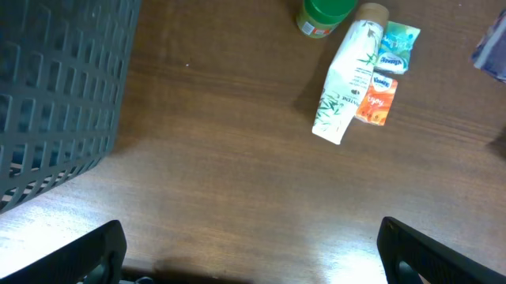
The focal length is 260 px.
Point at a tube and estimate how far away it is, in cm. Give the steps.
Location: (352, 65)
Edge pixels: (330, 65), (371, 78)
Span in pixels = sqrt((371 - 330)**2 + (78 - 65)**2) = 43 px
True span ~ 6.4 cm
Depth = focal length * true span / span in pixels = 260 * 6.4 / 43 = 38.7 cm
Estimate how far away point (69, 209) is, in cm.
41.5
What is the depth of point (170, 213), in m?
0.423
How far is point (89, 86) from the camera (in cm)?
29.0
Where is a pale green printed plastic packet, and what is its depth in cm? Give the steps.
Location: (401, 34)
Edge pixels: (381, 44), (410, 53)
Span in pixels = sqrt((410 - 381)**2 + (53 - 44)**2) = 30 px
True span ~ 4.7 cm
Depth = focal length * true span / span in pixels = 260 * 4.7 / 30 = 40.7 cm
